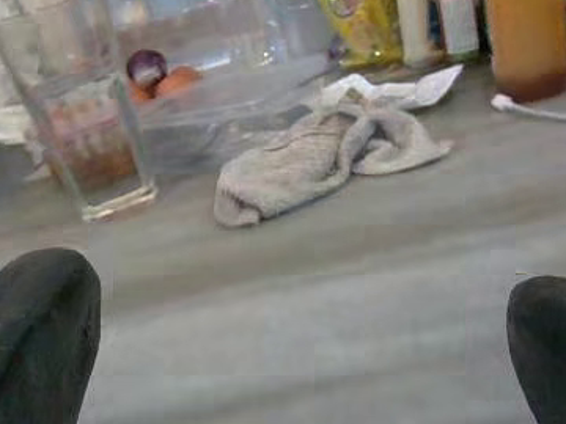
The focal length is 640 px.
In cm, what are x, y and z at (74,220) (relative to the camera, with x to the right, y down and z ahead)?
(-15.6, 0.7, 47.6)

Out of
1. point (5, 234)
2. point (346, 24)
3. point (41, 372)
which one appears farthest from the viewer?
point (346, 24)

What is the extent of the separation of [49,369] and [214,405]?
0.540 ft

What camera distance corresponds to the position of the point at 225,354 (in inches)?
10.34

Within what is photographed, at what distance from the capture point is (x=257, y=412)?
22.4cm

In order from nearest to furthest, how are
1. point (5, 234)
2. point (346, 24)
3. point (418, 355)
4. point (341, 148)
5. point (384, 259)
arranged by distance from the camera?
point (418, 355), point (384, 259), point (341, 148), point (5, 234), point (346, 24)

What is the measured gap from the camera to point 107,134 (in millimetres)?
469

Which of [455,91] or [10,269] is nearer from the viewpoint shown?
[10,269]

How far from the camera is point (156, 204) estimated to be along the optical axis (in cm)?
46.2

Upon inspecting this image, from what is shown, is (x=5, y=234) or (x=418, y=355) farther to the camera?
(x=5, y=234)

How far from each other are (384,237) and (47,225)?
0.278 m

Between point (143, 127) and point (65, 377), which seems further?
point (143, 127)

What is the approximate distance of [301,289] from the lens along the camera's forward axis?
29.6cm

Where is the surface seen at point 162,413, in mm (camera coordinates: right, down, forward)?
(-45, 76, 236)

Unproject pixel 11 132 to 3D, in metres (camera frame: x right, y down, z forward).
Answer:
(-0.336, -0.098, 0.789)

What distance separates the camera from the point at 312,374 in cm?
23.5

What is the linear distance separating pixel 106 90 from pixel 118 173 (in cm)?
6.1

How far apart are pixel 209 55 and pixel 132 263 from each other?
0.345 m

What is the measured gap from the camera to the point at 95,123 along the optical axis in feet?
1.520

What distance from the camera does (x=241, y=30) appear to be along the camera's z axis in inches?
26.12

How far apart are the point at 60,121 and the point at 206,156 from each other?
0.354 ft

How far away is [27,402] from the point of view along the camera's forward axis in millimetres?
70

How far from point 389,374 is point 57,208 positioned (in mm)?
371
